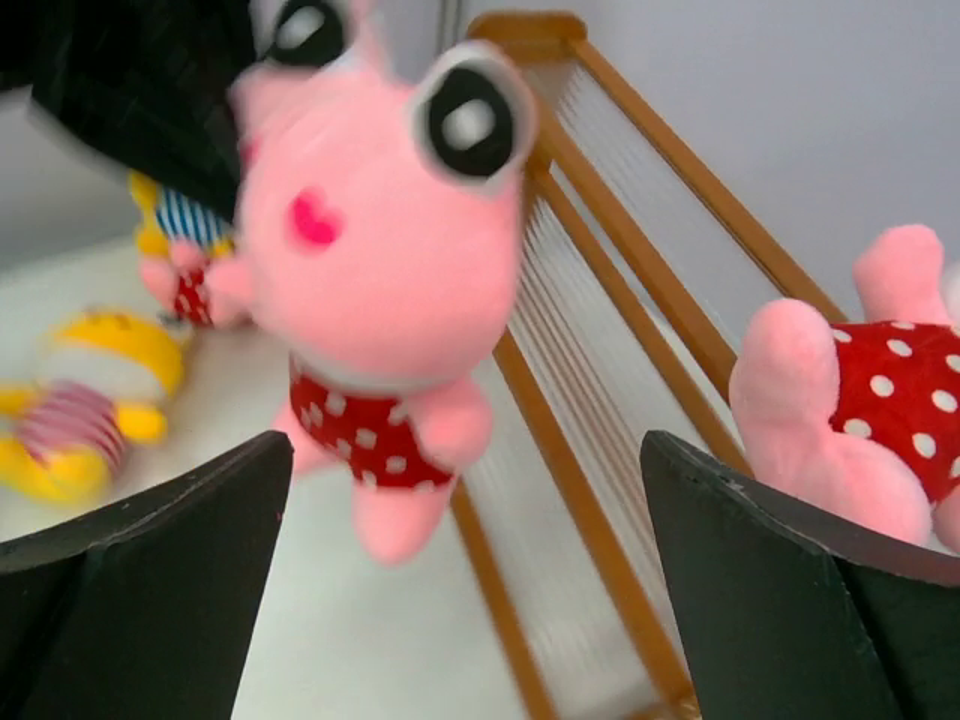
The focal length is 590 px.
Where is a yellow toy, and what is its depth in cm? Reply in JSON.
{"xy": [111, 366], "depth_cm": 48.3}
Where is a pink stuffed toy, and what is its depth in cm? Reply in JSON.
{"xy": [375, 261], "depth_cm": 16.3}
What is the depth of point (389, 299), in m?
0.166
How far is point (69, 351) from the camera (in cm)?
47.3
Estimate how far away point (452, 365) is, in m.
0.183
